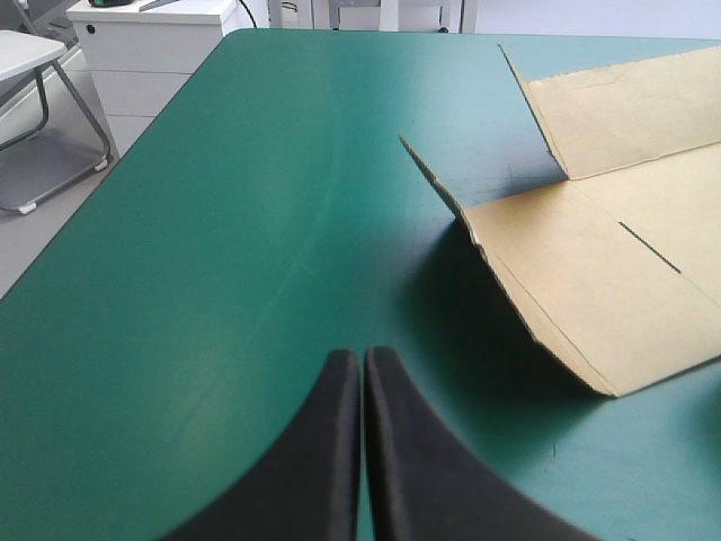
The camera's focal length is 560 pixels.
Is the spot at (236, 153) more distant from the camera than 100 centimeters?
no
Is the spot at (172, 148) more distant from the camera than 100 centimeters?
no
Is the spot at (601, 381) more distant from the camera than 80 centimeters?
no
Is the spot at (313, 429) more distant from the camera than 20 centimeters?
no
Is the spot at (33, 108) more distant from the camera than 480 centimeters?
no
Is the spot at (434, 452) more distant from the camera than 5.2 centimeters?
yes
